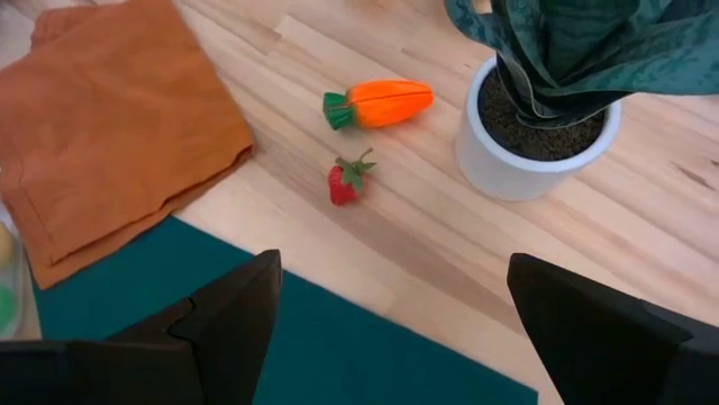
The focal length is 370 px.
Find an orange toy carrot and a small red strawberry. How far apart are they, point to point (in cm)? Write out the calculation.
Orange toy carrot: at (383, 101), depth: about 30.0 cm
Small red strawberry: at (345, 179), depth: about 28.8 cm
Difference across the image: about 7.1 cm
Depth difference = 30.0 - 28.8 = 1.2 cm
Total distance = sqrt(difference across the image^2 + depth difference^2) = sqrt(7.1^2 + 1.2^2) = 7.2 cm
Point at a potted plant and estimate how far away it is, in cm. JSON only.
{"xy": [588, 51], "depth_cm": 17.0}
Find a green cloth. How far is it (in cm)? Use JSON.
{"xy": [345, 358], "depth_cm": 28.1}
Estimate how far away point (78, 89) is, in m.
0.363
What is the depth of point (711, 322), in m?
0.259
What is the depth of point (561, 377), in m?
0.086
